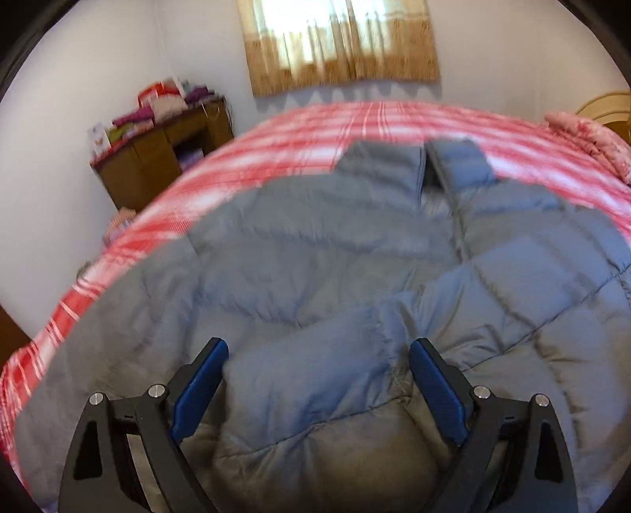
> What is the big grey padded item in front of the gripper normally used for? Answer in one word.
Wearing
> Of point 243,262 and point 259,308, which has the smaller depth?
point 259,308
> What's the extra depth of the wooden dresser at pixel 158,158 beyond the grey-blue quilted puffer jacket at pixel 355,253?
1015 mm
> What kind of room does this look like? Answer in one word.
Bedroom
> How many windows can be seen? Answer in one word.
One
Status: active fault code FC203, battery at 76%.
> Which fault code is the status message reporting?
Fault code FC203
